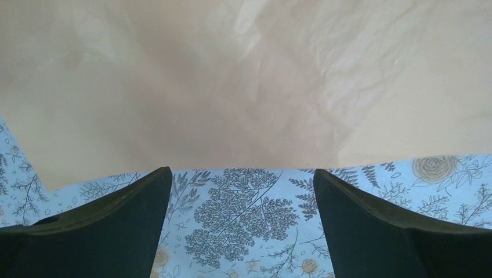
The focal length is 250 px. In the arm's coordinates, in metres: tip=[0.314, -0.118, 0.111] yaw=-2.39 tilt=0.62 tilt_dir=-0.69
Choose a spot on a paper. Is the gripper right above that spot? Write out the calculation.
Paper: at (212, 84)
Spot straight below the gripper: (254, 133)
Offset right in the picture ≈ -0.041 m
Offset up in the picture ≈ 0.047 m
Picture right, in the arm's axes = (cos(yaw), sin(yaw)) = (cos(-2.39), sin(-2.39)) = (-0.731, -0.683)
Picture up, in the arm's axes = (-sin(yaw), cos(yaw)) = (0.683, -0.731)
Move = offset right × picture right + offset up × picture up = -0.041 × (-0.731, -0.683) + 0.047 × (0.683, -0.731) = (0.062, -0.006) m
New position = tip + move = (0.314, -0.118) + (0.062, -0.006) = (0.376, -0.124) m
Length of the move = √(0.062² + (-0.006)²) = 0.062 m
Lined up (within 0.02 m)? 0.062 ≥ 0.02, so no
